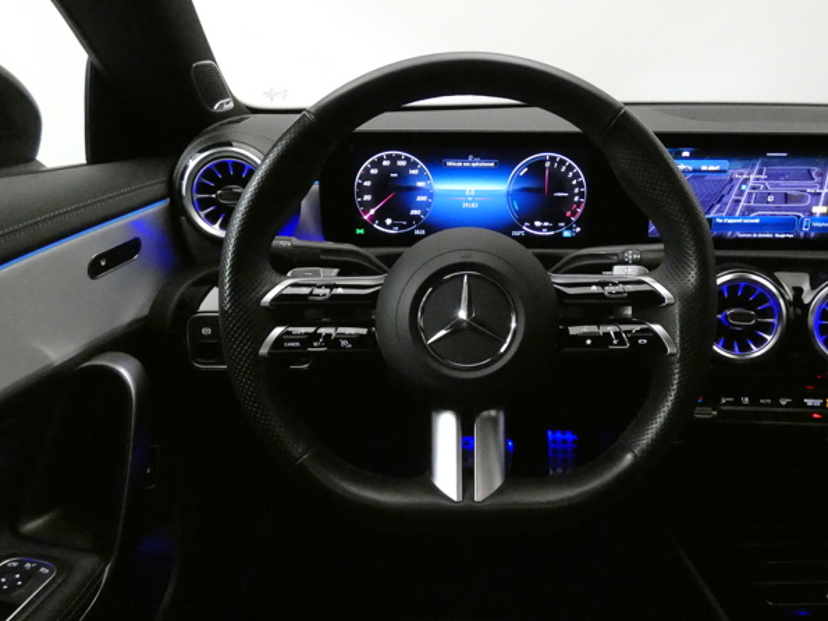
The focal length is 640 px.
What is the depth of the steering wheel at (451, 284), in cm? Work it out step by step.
Endpoints: (220, 284), (715, 284)
Actual size ≈ 38.4 cm
Size in pixels = 715 − 220 = 495 px
Depth = focal length × actual size ÷ size in pixels = 640 × 38.4 ÷ 495 = 49.6 cm
